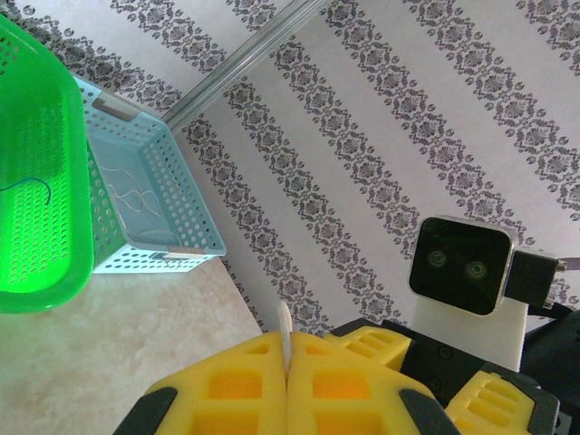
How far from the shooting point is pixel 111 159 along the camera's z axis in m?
0.598

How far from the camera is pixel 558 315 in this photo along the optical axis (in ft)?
0.724

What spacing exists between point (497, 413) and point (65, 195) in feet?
1.280

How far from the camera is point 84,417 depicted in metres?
0.337

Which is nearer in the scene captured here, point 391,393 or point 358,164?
point 391,393

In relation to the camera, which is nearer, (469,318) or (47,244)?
(469,318)

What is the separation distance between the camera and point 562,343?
20.4 centimetres

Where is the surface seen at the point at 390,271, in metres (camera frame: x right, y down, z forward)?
(0.208, 0.100, 0.698)

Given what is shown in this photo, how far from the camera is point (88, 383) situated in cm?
35.8

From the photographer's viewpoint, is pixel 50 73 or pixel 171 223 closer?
pixel 50 73

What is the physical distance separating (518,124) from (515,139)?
0.026 meters

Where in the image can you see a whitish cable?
[284, 327]

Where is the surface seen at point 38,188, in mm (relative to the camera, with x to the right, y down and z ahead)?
(-266, -35, 383)

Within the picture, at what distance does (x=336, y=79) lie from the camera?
2.385ft

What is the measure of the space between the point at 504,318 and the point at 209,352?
0.457m

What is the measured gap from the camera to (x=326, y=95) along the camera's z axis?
734 millimetres

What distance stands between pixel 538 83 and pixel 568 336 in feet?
1.900

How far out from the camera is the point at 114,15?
54.7 centimetres
